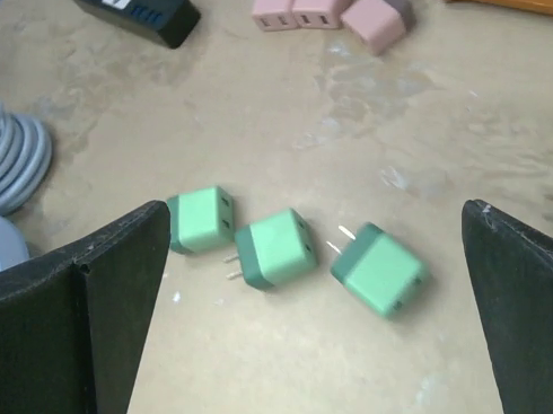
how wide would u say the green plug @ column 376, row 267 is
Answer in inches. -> 1.9 inches.
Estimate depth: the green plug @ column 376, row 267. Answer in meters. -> 0.292 meters.
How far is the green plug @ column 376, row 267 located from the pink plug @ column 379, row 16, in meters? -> 0.196 meters.
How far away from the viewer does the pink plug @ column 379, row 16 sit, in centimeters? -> 37.9 centimeters.
